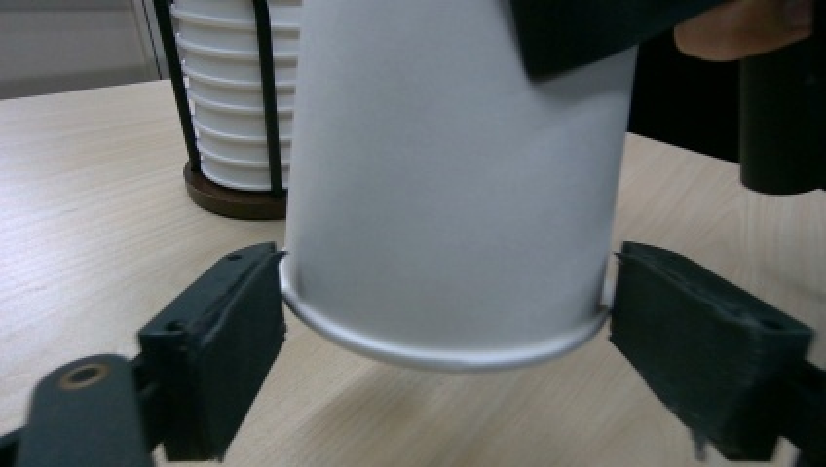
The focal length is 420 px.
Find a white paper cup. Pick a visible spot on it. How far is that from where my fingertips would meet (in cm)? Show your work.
Where the fingertips would meet: at (449, 262), depth ~ 11.4 cm
White paper cup: at (456, 158), depth ~ 7.6 cm
Ahead = object depth - fingertip depth = 7.6 - 11.4 = -3.8 cm
Right of the fingertips ~ -0.2 cm
Down from the fingertips ~ -2.1 cm
Straight-line distance = sqrt(ahead**2 + right**2 + down**2) = sqrt((-3.8)**2 + (-0.2)**2 + (-2.1)**2) = 4.3 cm
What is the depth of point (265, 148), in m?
0.234
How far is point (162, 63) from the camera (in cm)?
148.9
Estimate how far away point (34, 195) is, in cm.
24.9
